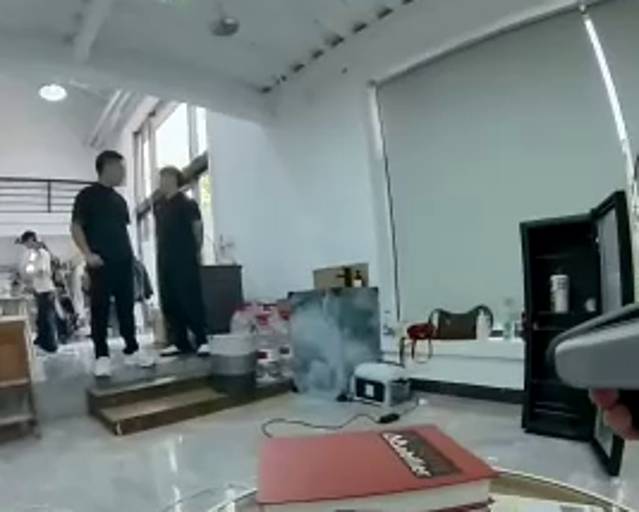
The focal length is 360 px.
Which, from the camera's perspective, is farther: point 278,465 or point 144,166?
point 144,166

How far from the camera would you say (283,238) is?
359.7cm

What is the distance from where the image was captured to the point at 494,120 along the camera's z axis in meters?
2.52

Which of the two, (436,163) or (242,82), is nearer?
(436,163)

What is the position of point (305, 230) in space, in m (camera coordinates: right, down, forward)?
(-0.129, -0.236, 3.407)

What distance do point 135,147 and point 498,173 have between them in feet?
22.62

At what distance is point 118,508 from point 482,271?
2.57 metres

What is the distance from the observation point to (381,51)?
2.88 metres

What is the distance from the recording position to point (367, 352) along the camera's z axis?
2617 millimetres

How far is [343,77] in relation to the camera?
314.7 cm

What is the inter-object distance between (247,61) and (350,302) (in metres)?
2.30

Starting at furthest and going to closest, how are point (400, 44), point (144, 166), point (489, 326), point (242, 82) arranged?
point (144, 166) → point (242, 82) → point (400, 44) → point (489, 326)

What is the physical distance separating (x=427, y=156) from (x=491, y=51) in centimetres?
91.6

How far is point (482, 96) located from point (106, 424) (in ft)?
11.09

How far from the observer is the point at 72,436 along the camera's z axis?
1.61 metres

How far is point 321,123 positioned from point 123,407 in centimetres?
284.2

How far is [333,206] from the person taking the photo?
10.504ft

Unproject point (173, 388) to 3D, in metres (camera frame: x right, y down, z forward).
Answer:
(-1.025, 0.921, 2.283)

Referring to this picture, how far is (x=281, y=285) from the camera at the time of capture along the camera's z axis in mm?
3598

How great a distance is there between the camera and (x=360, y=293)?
8.674ft

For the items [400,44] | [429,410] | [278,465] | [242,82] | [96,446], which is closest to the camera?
[278,465]

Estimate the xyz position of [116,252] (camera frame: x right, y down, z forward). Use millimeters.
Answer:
(-1451, -76, 2373)

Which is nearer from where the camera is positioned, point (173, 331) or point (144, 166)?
point (173, 331)
